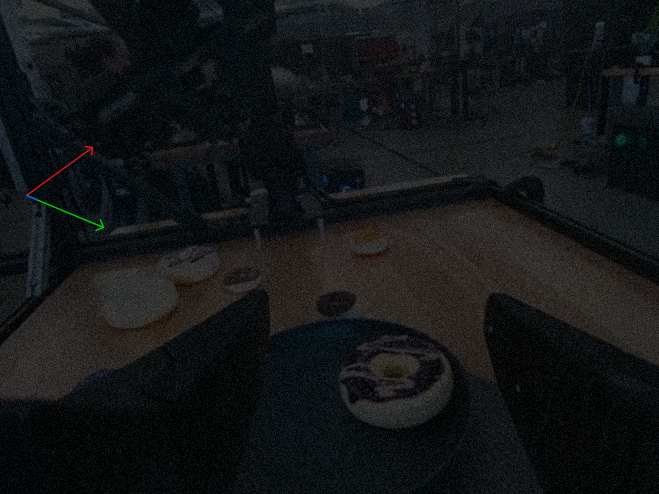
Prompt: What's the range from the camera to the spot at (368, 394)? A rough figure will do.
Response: 314 mm

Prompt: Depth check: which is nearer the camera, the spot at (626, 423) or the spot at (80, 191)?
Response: the spot at (626, 423)

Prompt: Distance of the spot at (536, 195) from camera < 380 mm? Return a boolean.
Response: false

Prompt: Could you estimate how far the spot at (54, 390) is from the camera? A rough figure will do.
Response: 419 mm

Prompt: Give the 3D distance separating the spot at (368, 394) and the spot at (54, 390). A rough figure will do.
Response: 305 mm

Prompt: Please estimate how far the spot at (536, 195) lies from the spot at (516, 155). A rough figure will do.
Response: 3323 mm

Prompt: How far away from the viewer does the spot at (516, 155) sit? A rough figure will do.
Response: 3761 mm

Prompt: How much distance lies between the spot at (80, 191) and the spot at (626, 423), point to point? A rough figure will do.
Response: 818 mm

